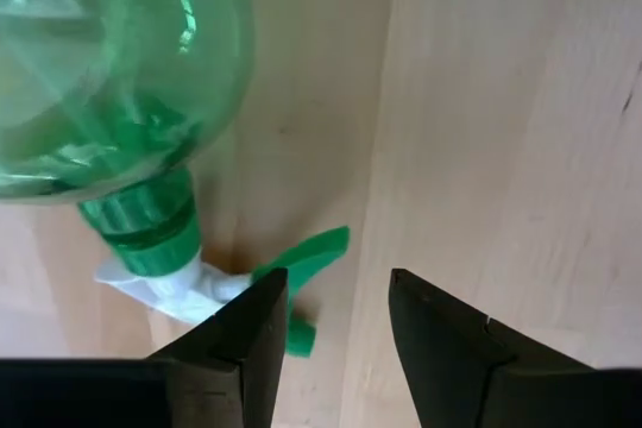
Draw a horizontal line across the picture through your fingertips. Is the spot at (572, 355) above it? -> No.
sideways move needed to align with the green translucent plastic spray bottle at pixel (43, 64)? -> About 9.5 centimetres left, I think.
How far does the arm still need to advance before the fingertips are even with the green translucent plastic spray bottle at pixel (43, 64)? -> I'd say 3.8 centimetres.
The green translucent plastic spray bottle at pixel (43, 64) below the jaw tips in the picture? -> No.
